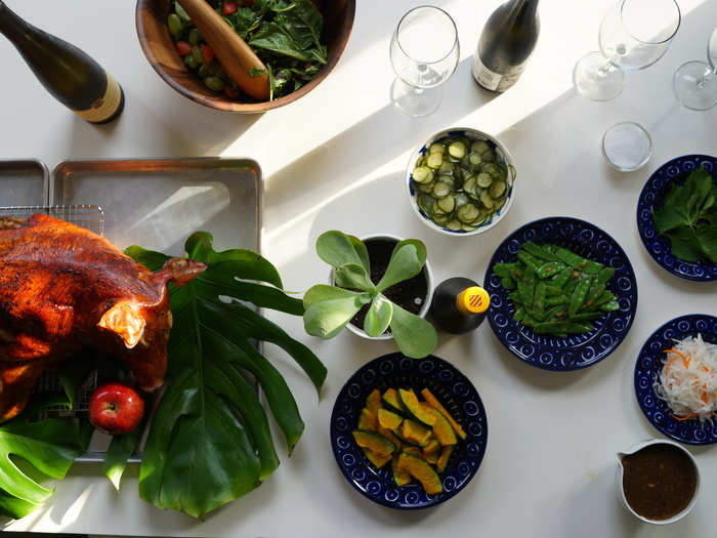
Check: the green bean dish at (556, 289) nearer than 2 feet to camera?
no

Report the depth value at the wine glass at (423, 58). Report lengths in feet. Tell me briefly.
4.2 feet.

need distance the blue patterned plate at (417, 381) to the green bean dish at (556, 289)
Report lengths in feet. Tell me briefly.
approx 0.7 feet

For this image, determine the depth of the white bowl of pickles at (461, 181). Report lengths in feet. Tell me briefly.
Maybe 4.3 feet.

